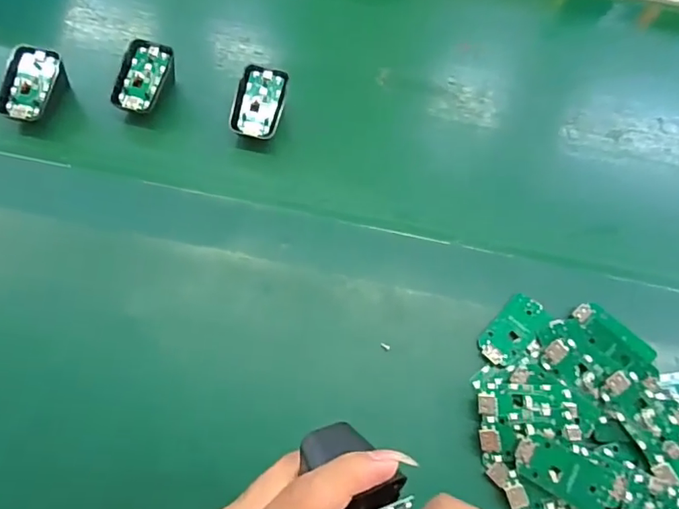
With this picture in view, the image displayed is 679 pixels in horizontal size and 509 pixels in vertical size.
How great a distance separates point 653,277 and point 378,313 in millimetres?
279

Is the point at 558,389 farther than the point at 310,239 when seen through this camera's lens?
No

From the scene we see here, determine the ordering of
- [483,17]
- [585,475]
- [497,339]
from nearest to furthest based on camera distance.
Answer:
[585,475] < [497,339] < [483,17]

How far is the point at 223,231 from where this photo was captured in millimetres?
407

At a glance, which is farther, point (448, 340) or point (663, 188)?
point (663, 188)

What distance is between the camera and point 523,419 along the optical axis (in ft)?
1.18

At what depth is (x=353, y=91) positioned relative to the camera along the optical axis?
0.72 m

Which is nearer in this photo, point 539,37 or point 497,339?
point 497,339

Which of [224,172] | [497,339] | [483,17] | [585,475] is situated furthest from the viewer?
[483,17]

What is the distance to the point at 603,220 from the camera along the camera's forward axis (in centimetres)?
48.1

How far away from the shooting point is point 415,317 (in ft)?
1.30

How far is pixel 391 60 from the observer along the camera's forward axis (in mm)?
704

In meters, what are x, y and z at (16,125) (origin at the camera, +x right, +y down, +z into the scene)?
(-0.299, -0.119, 0.439)

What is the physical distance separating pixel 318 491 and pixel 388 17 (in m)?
0.63

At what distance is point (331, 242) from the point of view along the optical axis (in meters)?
0.41

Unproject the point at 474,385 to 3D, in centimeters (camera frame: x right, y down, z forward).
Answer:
(9.9, 9.6, 38.1)

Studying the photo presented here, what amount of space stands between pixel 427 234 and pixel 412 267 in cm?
4.2

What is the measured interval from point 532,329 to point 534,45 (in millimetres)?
502

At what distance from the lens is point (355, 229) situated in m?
0.42

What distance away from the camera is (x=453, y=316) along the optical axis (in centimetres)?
40.2

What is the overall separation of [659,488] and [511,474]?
9.5cm

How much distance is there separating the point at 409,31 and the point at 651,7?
12.67 inches

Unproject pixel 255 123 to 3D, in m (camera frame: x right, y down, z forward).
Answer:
(-0.077, -0.120, 0.443)
